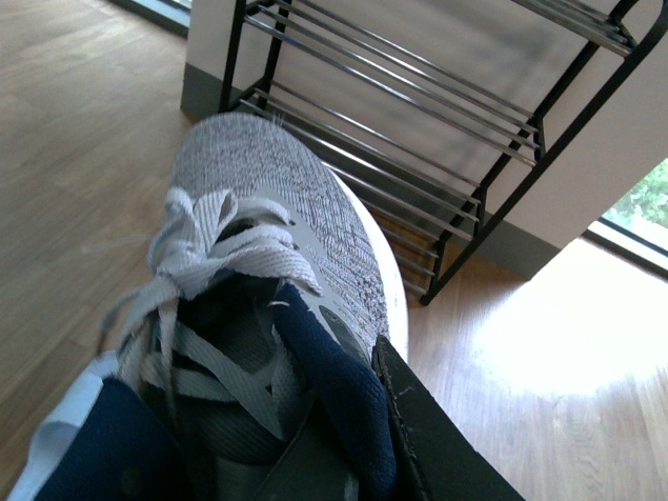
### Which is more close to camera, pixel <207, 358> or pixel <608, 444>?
pixel <207, 358>

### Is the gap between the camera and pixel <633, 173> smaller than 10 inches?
Nope

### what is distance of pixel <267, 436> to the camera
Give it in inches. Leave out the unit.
3

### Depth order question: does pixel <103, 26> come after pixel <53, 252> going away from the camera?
Yep

